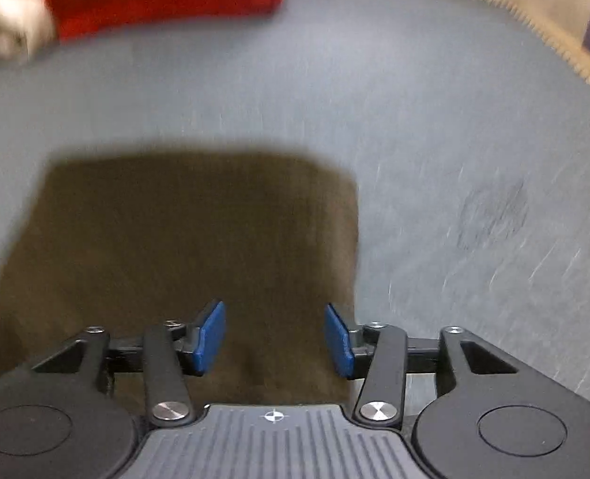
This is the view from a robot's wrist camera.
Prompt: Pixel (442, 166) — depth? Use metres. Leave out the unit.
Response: 0.375

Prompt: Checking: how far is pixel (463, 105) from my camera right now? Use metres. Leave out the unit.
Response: 0.458

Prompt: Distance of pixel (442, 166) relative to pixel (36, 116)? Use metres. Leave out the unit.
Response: 0.612

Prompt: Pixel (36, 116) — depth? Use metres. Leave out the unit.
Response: 0.434

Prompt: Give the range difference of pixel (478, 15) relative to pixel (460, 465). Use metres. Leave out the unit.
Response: 0.707

